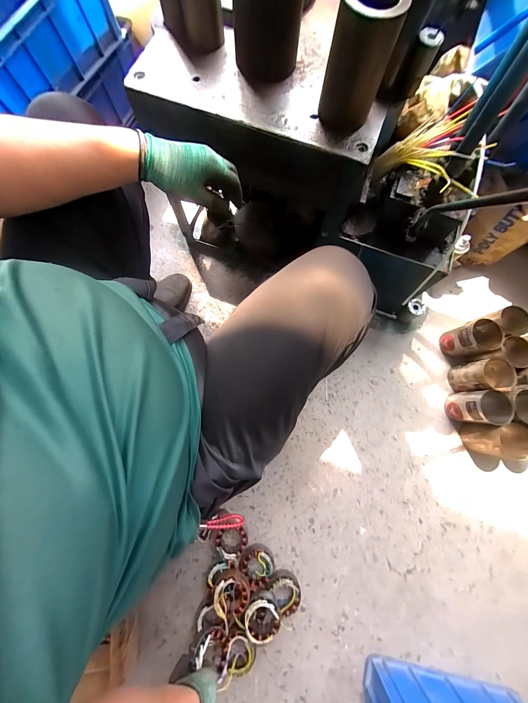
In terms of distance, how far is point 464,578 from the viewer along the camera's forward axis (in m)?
0.683

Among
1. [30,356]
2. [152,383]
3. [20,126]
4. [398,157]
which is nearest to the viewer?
[30,356]

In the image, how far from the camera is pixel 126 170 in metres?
0.350

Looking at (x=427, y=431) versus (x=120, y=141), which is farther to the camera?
(x=427, y=431)

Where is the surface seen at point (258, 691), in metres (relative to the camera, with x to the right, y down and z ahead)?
(-0.014, 0.839, 0.618)

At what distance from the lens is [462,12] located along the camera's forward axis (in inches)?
21.71

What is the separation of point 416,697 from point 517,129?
132.9 centimetres

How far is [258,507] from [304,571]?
0.198 metres

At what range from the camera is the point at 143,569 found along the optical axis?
24.1 centimetres

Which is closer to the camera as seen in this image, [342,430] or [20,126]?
[20,126]

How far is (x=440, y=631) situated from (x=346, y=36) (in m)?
1.232

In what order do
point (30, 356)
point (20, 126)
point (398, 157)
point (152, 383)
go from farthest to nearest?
1. point (398, 157)
2. point (20, 126)
3. point (152, 383)
4. point (30, 356)

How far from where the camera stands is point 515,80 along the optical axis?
0.349 m

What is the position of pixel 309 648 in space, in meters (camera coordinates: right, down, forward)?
(0.117, 0.760, 0.641)

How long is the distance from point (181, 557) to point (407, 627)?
2.039 feet

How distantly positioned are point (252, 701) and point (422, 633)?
459mm

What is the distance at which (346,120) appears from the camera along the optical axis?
44.6cm

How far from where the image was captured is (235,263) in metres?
0.843

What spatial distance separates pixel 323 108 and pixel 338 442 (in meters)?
0.768

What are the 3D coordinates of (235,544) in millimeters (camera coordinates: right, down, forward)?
(-77, 527, 685)

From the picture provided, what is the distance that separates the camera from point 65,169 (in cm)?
32.5

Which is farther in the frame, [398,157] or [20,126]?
[398,157]

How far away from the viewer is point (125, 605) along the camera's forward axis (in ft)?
0.725
